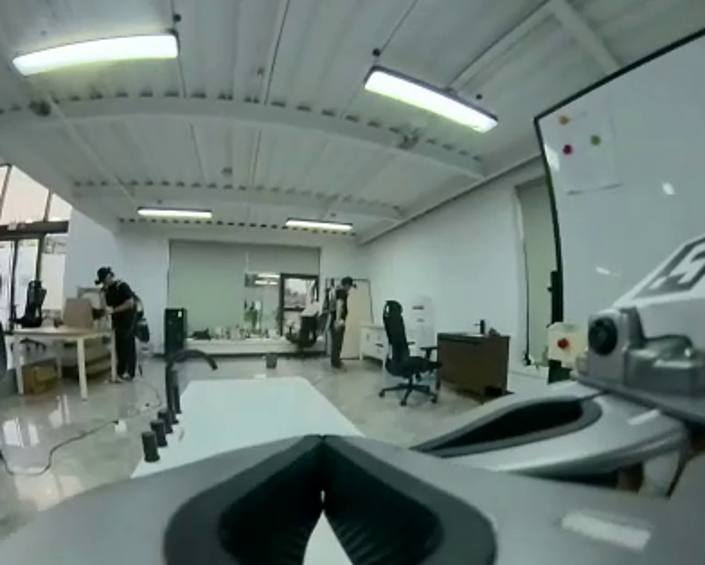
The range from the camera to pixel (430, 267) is 13.2 ft.
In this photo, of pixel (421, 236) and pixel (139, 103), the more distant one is pixel (421, 236).
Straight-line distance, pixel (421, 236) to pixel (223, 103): 10.6 ft.
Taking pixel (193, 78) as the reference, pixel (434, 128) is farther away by 2.7 ft.
